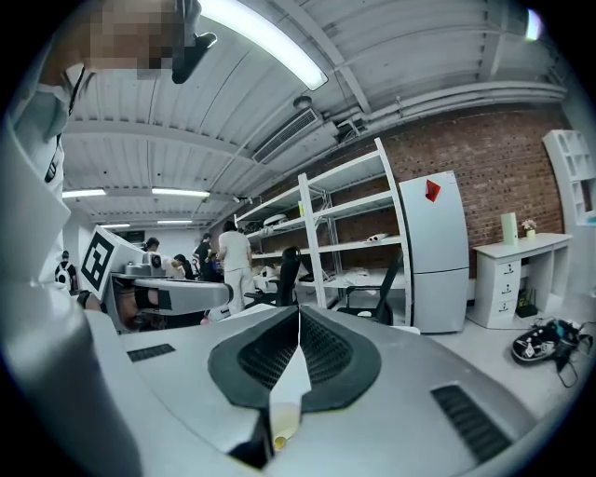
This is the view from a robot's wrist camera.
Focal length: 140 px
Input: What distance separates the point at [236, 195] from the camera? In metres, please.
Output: 4.045 metres
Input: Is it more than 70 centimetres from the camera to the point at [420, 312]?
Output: yes
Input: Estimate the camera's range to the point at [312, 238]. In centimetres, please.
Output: 169.6 centimetres
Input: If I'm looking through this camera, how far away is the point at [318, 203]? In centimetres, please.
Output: 235.8 centimetres
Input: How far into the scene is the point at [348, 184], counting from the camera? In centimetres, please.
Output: 193.9 centimetres
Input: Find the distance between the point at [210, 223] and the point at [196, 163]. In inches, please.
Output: 167.1 inches
